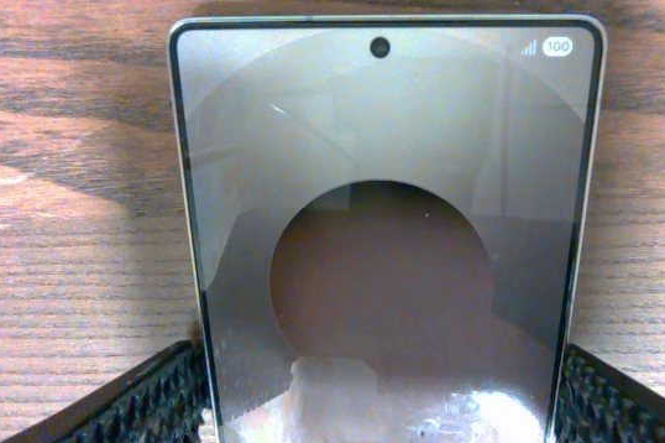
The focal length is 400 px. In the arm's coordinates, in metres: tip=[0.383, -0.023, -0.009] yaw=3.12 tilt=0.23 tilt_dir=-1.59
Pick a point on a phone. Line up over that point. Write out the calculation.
Phone: at (386, 134)
Where the gripper would land: (381, 365)
Error right in the image ≈ 0.000 m
Error up in the image ≈ 0.053 m
Image right, in the arm's axes = (cos(yaw), sin(yaw)) = (cos(3.12), sin(3.12)) = (-1.000, 0.022)
Image up, in the arm's axes = (-sin(yaw), cos(yaw)) = (-0.022, -1.000)
Move = error right × image right + error up × image up = 0.000 × (-1.000, 0.022) + 0.053 × (-0.022, -1.000) = (-0.001, -0.053) m
New position = tip + move = (0.383, -0.023) + (-0.001, -0.053) = (0.382, -0.076) m
Length of the move = √((-0.001)² + (-0.053)²) = 0.053 m
Lined up before moving (within 0.02 m)? 0.053 ≥ 0.02, so no
